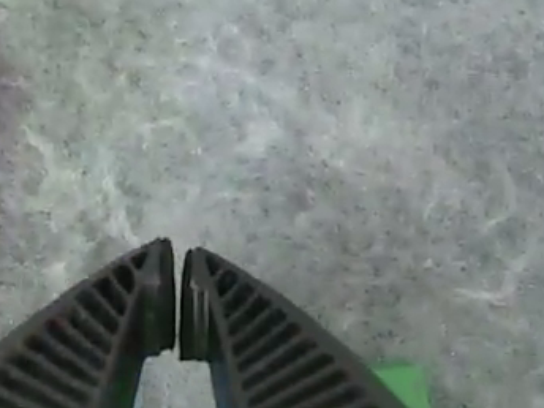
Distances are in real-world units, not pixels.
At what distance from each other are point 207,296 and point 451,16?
5.37 inches

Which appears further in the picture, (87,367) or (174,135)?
(174,135)

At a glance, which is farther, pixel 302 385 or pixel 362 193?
pixel 362 193

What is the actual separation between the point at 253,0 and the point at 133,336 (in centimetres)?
12.4

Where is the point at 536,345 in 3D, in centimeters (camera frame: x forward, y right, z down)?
(20.0, 7.1, 3.8)

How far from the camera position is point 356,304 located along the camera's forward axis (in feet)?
0.64

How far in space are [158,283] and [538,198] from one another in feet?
0.43

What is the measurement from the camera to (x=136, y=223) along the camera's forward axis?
18.7 centimetres

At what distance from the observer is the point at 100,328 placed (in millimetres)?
105

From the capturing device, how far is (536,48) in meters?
0.22

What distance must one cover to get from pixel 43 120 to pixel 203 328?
9.3 cm

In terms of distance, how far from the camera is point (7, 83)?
0.19 meters

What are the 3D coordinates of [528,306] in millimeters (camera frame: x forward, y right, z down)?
(202, 70, 28)

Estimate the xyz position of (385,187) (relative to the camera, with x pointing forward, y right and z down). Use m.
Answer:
(0.201, 0.031, -0.005)

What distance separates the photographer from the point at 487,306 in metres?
0.20

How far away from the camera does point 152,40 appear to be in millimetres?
197

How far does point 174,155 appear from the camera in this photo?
19.1cm

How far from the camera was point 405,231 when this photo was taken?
0.654ft

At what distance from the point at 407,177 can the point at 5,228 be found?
10.9 cm

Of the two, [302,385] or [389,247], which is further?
[389,247]

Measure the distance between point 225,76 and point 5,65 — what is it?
6.0 centimetres
